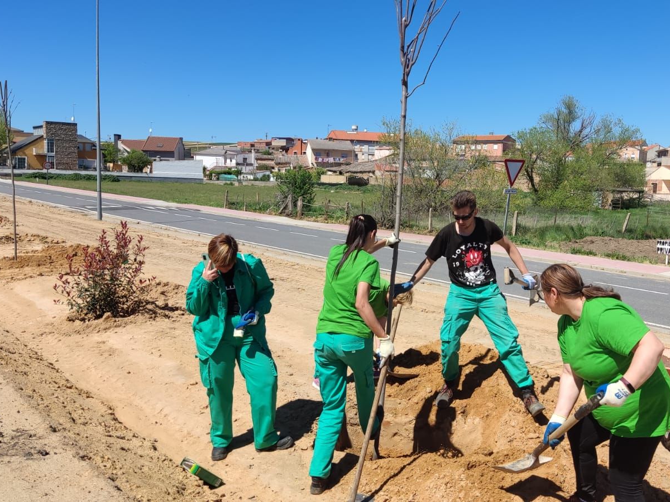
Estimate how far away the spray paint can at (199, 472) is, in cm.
389.6
